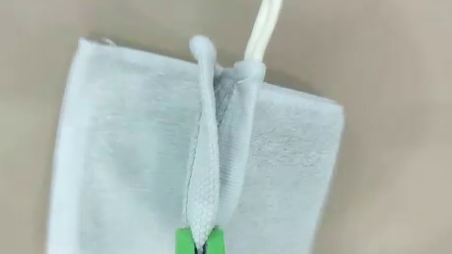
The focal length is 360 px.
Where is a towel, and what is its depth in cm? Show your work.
Position in the image: (133, 108)
Opposite edges: (57, 140), (333, 165)
Size in the image = √((333 - 57)² + (165 - 140)²) = 277 px
Real size ≈ 20.5 cm
Depth = focal length × real size / size in the image = 360 × 20.5 / 277 = 26.6 cm
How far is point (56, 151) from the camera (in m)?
0.247
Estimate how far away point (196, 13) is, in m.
0.233
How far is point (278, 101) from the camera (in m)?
0.247
